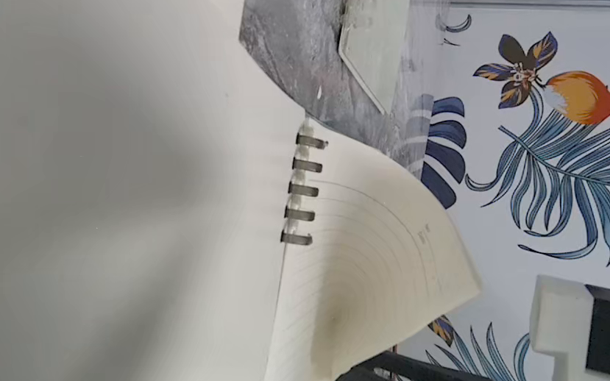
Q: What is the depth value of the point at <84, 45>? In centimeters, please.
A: 8.6 cm
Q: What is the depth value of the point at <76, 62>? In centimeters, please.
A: 8.5 cm
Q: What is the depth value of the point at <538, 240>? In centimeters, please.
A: 74.1 cm
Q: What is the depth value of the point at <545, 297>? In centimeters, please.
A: 23.9 cm
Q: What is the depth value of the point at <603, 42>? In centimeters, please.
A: 75.2 cm
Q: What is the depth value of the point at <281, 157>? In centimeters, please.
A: 19.8 cm
